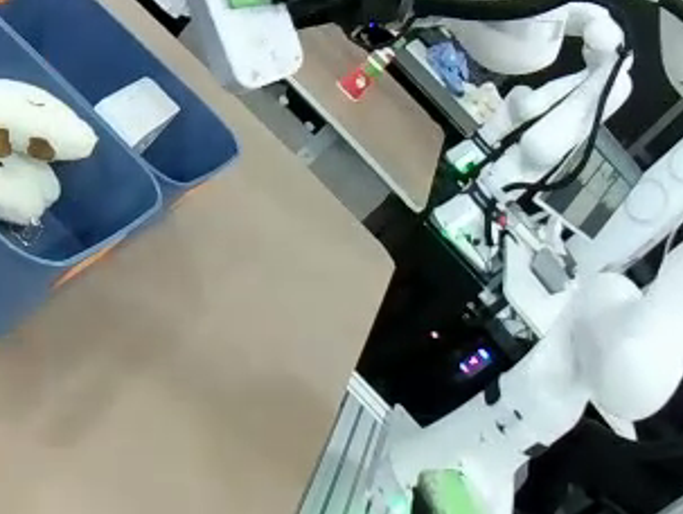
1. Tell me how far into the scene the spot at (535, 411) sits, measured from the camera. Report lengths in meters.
0.980 m.
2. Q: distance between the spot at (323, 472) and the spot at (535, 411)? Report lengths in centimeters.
27.0 cm.
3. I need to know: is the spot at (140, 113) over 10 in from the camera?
Yes.
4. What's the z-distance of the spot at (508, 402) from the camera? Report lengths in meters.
1.002 m.
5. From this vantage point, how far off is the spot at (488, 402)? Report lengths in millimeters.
1034 mm.
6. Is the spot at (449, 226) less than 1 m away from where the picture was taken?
No.
